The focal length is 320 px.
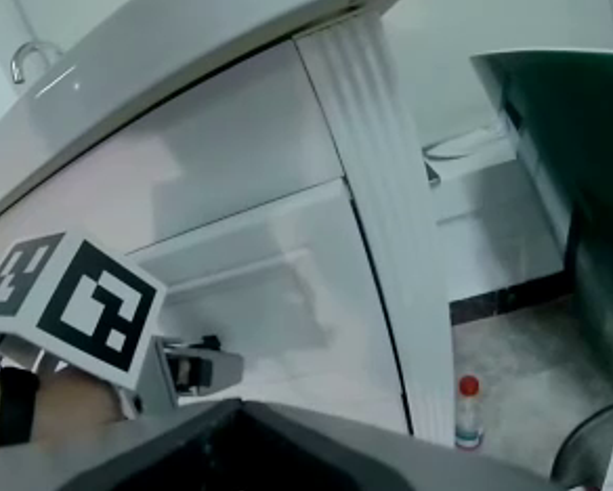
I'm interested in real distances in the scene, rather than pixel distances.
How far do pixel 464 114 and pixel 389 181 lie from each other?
67.8 centimetres

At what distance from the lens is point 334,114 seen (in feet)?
0.582

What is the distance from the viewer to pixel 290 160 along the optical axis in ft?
0.634

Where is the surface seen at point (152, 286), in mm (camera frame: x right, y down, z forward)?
(-88, 24, 167)

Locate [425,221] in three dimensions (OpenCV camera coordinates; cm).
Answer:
(7.9, -1.6, 20.8)

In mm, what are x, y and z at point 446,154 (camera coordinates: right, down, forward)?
(322, -207, 700)

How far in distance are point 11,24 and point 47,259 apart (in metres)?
0.978

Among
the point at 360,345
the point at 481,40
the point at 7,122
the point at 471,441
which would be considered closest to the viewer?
the point at 7,122

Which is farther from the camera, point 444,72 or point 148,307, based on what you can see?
point 444,72

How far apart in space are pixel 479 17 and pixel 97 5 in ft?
2.985

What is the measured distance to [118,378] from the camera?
0.421 ft

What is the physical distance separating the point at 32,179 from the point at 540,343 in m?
0.955

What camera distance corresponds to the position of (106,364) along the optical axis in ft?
0.411

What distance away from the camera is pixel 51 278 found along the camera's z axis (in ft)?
0.383

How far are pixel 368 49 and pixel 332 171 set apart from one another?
73 millimetres

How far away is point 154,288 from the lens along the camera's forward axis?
0.550ft

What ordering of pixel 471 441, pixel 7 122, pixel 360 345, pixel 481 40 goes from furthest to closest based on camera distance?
pixel 481 40 > pixel 471 441 > pixel 360 345 > pixel 7 122

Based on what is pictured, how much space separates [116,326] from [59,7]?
0.961 meters

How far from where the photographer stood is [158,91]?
0.152 m

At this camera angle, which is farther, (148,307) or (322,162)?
(322,162)

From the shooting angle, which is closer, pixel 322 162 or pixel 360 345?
pixel 322 162

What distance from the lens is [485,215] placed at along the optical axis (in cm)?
66.5

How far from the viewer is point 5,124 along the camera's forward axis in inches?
5.65
